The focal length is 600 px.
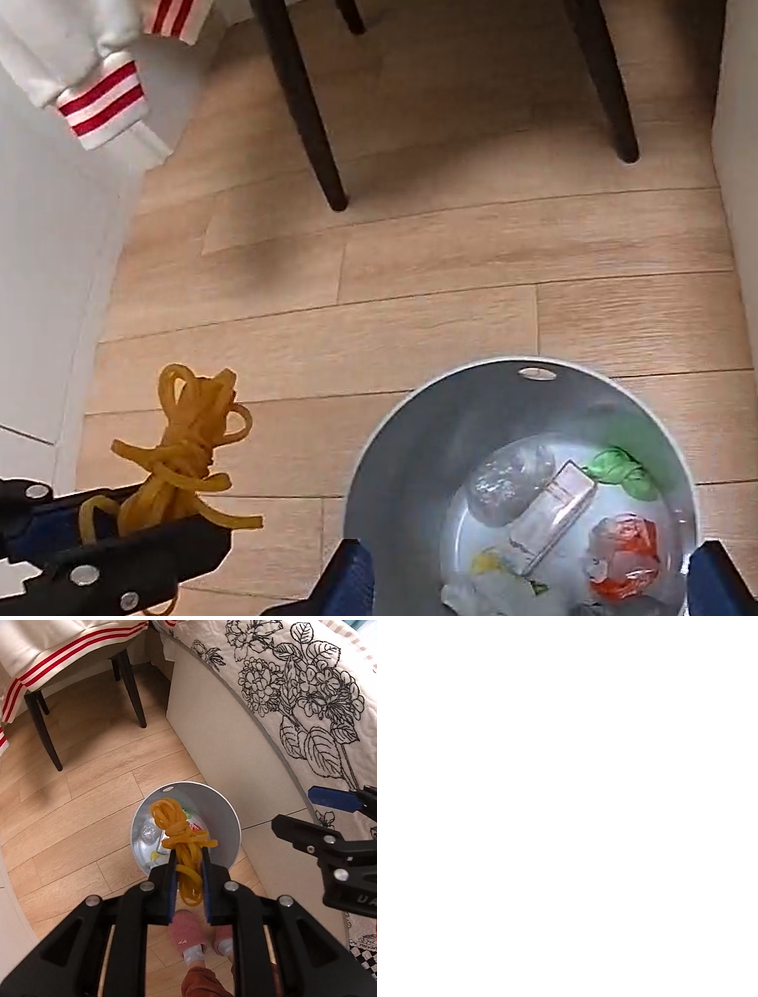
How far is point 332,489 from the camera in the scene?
0.688 metres

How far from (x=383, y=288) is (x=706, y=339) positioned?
1.315 ft

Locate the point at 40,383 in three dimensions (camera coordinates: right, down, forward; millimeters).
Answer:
(-560, 94, 862)

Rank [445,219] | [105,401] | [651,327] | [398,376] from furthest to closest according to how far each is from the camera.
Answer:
[105,401] → [445,219] → [398,376] → [651,327]

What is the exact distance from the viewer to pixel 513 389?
0.431m

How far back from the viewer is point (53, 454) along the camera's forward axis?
857 millimetres

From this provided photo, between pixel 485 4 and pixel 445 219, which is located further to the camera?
pixel 485 4

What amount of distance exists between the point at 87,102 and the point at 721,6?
0.919 meters

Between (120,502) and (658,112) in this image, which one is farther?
(658,112)

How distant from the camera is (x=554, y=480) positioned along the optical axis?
1.803 ft

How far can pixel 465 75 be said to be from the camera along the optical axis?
89.7cm

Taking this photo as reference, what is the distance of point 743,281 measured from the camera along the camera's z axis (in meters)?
0.569

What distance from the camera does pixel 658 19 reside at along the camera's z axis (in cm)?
81.7

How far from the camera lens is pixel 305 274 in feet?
2.745

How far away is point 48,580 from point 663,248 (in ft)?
2.278

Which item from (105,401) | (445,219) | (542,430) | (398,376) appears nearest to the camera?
(542,430)

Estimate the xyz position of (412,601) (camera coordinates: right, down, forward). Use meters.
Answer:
(0.019, 0.233, 0.440)

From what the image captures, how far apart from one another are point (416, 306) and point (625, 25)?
571 millimetres

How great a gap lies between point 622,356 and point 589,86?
0.424 meters

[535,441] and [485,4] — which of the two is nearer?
[535,441]

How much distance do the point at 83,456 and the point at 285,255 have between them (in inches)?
18.55

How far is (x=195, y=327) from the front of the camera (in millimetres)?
885

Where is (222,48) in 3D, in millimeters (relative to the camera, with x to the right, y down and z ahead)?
(-378, -581, 1239)
